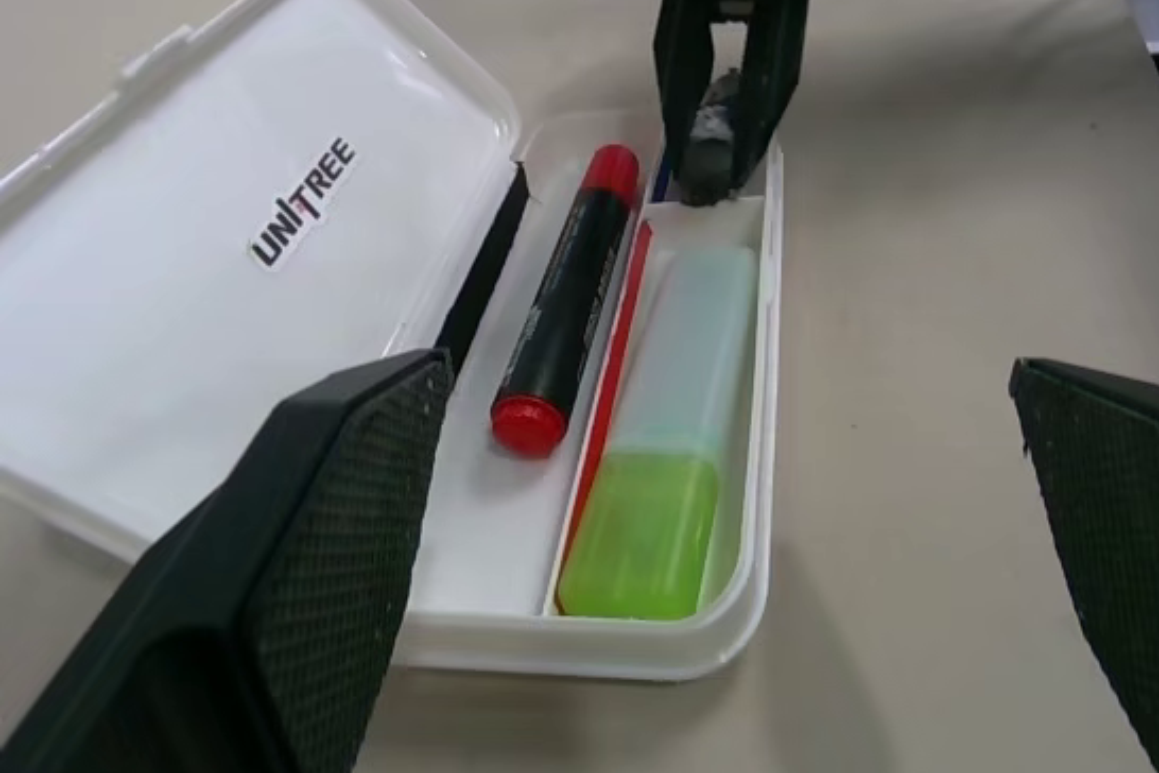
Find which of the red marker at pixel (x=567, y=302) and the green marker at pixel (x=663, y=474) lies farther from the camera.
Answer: The red marker.
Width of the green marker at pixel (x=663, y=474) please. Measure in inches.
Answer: 1.0 inches.
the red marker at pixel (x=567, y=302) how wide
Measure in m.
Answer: 0.016 metres.
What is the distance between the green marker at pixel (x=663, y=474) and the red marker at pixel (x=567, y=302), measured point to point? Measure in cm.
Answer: 5.7 centimetres.
